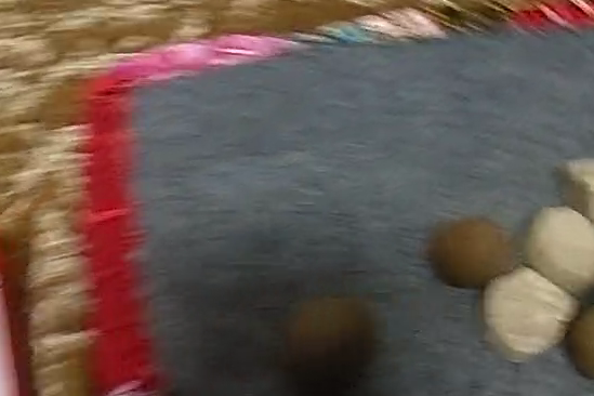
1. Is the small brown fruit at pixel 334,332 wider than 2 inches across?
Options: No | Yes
No
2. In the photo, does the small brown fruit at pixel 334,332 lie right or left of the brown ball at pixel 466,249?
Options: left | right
left
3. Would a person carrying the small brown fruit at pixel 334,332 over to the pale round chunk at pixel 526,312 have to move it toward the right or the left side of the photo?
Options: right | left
right
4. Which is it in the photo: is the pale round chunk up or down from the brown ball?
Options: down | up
down
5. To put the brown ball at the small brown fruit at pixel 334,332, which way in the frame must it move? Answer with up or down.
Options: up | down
down
